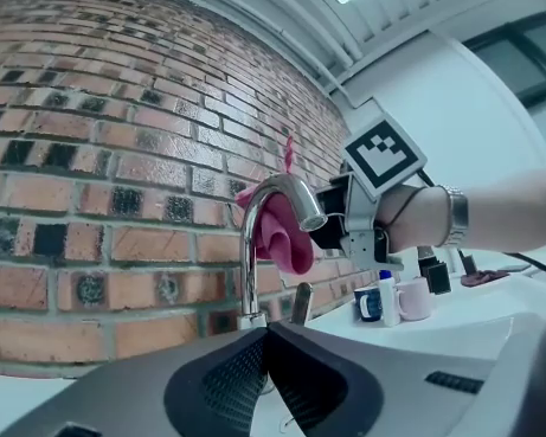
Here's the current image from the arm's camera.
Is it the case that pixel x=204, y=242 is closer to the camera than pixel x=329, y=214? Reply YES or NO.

NO

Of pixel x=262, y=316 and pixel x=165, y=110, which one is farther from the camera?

pixel x=165, y=110

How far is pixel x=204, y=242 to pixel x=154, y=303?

around 120 mm

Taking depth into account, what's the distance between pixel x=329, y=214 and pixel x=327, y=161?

around 671 mm

